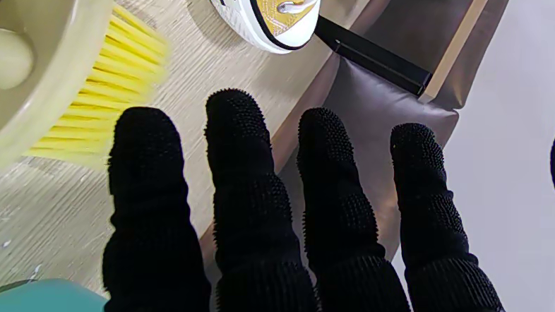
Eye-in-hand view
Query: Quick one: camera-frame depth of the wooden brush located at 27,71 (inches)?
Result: That's 5.7 inches.
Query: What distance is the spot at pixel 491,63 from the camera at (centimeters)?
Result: Roughly 56.1 centimeters from the viewpoint.
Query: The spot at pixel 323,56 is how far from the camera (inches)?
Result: Somewhere near 22.3 inches.
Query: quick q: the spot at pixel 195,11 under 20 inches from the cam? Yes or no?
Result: Yes
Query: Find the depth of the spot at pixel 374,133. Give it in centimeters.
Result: 55.2 centimeters from the camera.
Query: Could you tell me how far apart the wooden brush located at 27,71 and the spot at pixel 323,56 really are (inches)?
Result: Somewhere around 18.3 inches.
